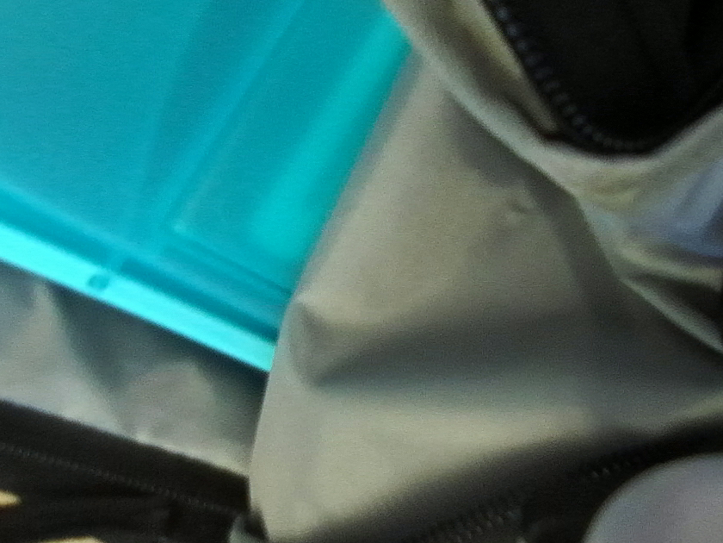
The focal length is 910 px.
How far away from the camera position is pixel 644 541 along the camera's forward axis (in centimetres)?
7.2

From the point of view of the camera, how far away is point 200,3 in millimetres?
149

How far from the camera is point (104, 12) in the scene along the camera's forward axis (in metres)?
0.144

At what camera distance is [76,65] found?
14.5 centimetres

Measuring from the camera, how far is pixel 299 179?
0.164 metres

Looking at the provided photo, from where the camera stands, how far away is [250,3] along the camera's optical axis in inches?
5.99

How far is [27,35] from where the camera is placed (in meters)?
0.141

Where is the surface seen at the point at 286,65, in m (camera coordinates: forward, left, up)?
(0.158, 0.013, 0.035)

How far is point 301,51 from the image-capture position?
157 millimetres

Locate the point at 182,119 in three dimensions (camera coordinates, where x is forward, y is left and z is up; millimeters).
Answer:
(154, 29, 25)

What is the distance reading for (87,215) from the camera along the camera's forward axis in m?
0.153

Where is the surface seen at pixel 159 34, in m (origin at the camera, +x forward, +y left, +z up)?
(0.148, 0.032, 0.038)
